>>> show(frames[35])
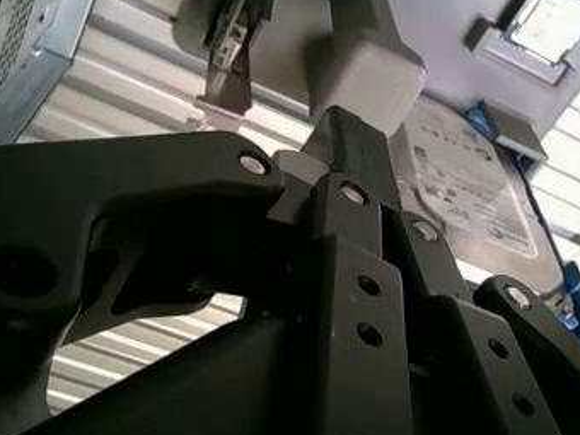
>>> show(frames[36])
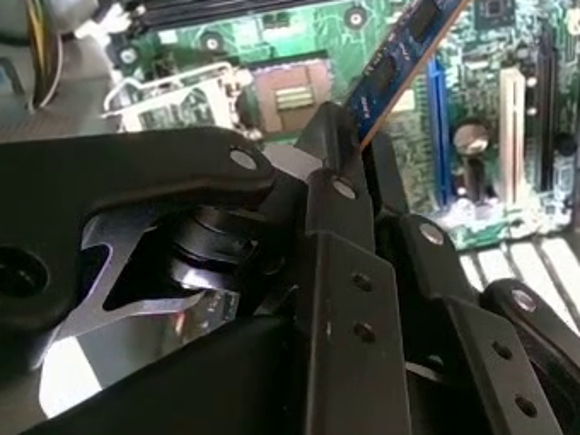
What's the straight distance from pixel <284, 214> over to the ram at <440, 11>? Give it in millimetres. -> 58 mm.
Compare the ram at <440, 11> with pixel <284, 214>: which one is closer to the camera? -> Pixel <284, 214>.
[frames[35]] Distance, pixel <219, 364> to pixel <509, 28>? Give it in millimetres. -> 307 mm.
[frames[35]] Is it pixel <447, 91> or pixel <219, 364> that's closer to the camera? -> Pixel <219, 364>.
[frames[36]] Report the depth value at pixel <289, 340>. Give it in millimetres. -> 85 mm.
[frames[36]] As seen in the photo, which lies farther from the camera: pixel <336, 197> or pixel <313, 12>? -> Pixel <313, 12>.
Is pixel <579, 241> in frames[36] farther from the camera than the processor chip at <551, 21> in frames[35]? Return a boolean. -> True
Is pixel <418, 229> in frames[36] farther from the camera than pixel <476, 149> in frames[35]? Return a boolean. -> False
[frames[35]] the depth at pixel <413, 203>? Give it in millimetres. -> 273 mm.
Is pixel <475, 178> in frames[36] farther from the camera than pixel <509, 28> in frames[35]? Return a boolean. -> True
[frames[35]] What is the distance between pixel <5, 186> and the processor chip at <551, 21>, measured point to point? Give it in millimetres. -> 316 mm.
